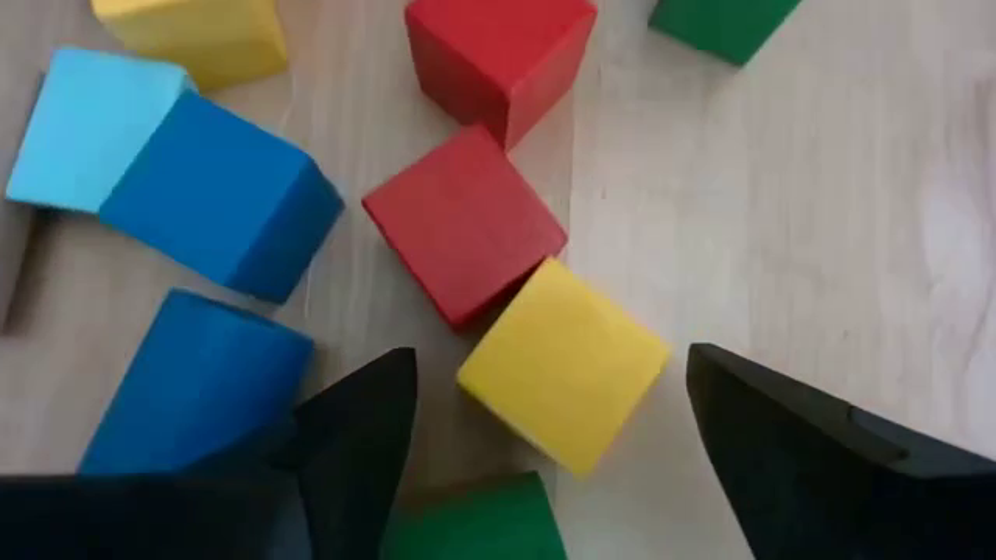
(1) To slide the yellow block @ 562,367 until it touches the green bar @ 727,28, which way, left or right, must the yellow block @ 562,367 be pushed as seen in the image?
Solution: right
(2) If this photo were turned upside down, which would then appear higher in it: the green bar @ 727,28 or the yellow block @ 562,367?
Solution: the yellow block
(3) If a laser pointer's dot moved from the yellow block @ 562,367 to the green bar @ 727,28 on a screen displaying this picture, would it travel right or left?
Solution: right
